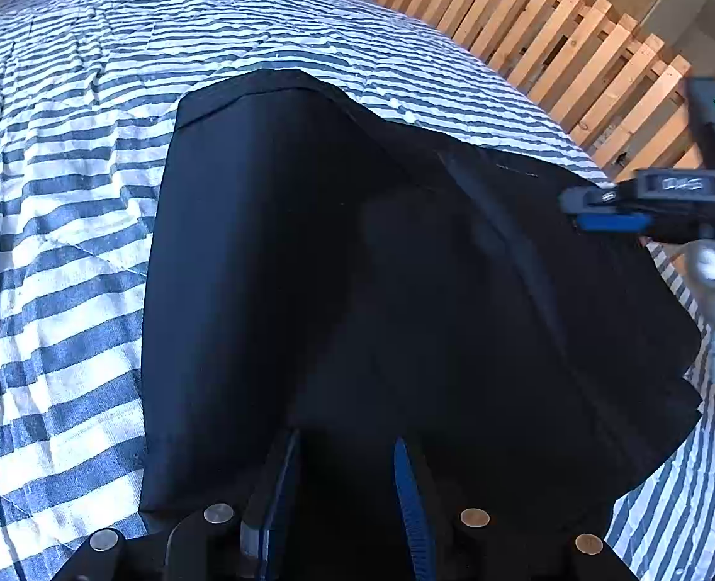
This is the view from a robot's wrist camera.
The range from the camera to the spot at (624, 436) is 167 mm.
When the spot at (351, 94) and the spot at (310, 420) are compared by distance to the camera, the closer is the spot at (310, 420).
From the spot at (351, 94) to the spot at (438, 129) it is 77 mm.
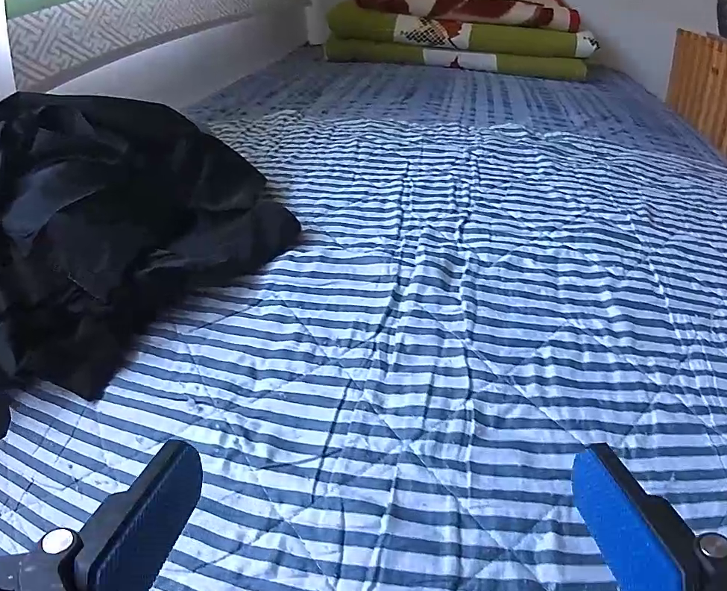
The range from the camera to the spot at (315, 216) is 558 mm.
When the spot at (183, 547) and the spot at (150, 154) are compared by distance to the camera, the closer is the spot at (183, 547).
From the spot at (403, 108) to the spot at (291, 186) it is 443 mm.
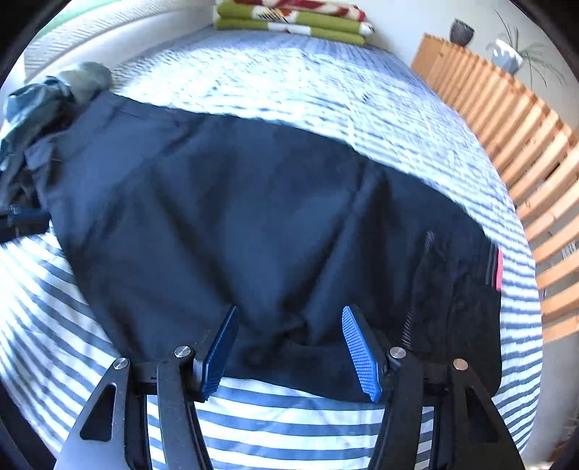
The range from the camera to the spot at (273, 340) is 137 mm.
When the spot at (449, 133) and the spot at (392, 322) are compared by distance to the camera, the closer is the spot at (392, 322).
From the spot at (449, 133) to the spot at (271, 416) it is 555 mm.
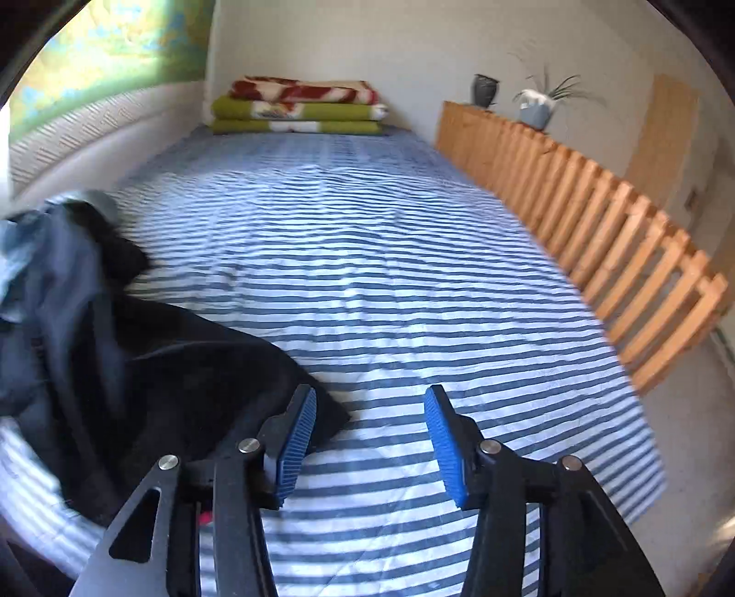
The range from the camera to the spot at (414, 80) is 1279 mm.
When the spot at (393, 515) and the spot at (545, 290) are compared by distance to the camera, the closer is the spot at (393, 515).
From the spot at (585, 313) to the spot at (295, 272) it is 526 mm.
